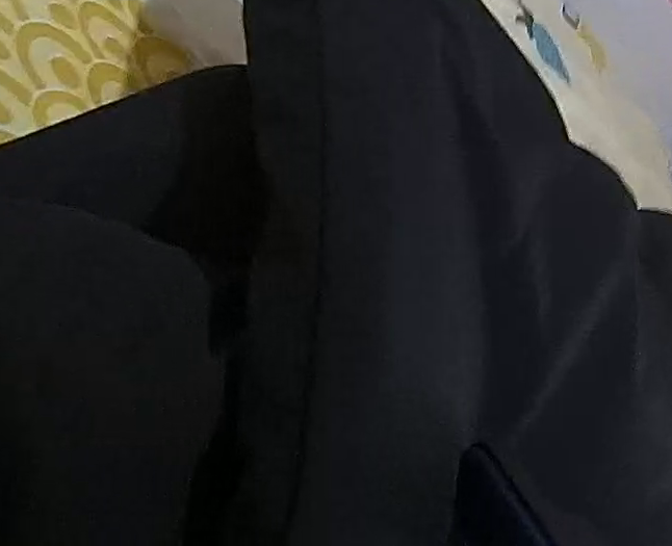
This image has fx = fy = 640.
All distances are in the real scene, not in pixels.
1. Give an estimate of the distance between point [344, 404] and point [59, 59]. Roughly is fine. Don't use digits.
twelve centimetres
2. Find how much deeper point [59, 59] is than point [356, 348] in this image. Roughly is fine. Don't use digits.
five centimetres
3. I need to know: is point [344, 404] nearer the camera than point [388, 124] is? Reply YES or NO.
YES
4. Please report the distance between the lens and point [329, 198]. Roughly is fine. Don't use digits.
ten centimetres
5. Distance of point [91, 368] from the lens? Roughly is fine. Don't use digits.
nine centimetres
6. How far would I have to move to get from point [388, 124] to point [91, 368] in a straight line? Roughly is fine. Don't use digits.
seven centimetres
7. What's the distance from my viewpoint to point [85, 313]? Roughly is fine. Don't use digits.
ten centimetres
